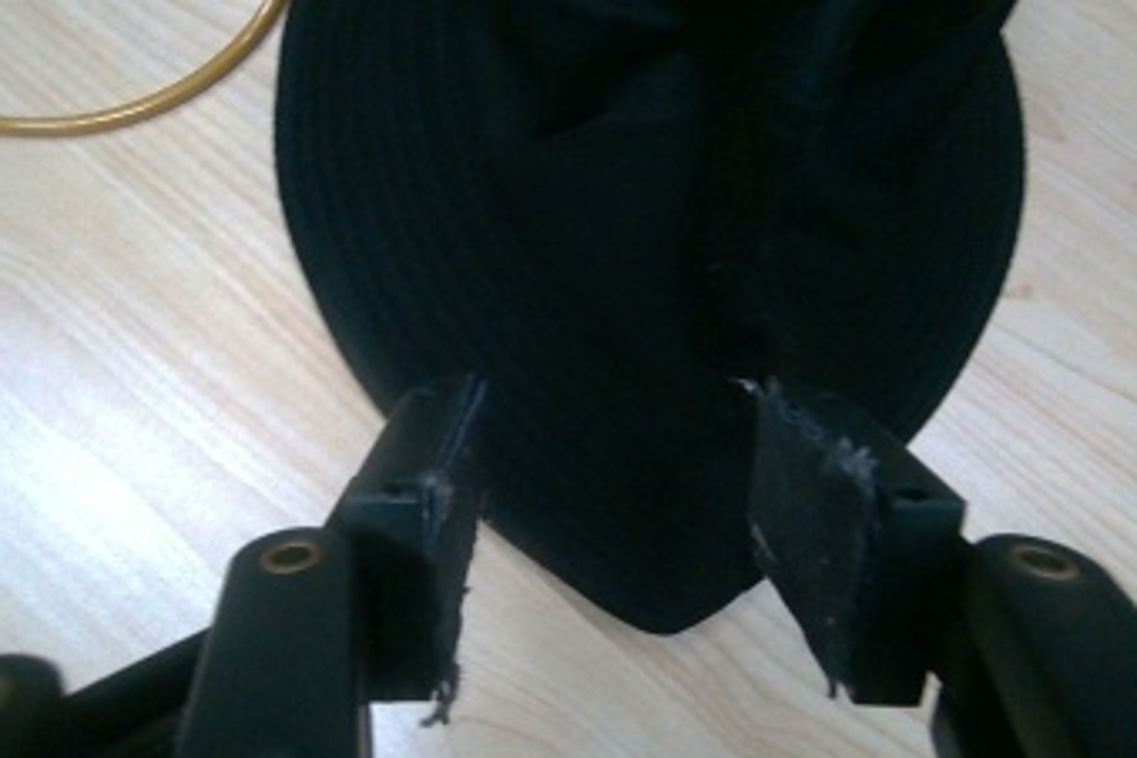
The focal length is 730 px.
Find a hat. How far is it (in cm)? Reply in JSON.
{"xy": [642, 202], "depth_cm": 20.9}
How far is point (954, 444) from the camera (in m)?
0.234
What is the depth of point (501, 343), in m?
0.213
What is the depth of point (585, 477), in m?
0.209
